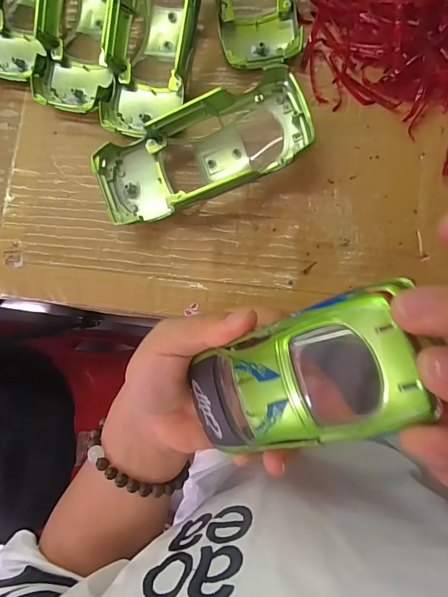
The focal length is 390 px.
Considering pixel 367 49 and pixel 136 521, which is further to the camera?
pixel 136 521

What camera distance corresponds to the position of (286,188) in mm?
252

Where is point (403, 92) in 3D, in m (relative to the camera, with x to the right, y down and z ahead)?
(0.111, -0.128, 0.241)

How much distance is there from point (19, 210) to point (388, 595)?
30.8 centimetres

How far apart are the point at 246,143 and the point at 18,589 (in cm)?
33.8

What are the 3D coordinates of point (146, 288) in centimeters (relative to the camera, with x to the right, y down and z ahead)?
(-5.1, -0.7, 25.9)

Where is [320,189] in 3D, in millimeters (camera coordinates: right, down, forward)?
(61, -70, 248)

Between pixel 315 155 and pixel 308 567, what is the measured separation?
0.23 m

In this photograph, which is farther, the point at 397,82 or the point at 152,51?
the point at 152,51

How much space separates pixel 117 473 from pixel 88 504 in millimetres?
63

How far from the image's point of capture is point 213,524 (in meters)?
0.21

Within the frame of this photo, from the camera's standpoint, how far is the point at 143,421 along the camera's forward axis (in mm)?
229

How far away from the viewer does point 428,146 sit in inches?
9.43

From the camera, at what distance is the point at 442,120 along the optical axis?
0.24m

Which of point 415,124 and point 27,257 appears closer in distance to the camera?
point 415,124

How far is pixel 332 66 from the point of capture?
25.1 centimetres

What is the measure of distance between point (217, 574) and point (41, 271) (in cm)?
21.1

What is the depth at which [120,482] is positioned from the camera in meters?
0.25

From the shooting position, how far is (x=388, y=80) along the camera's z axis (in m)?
0.24

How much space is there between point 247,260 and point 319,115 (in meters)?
0.10

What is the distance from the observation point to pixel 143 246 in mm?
264
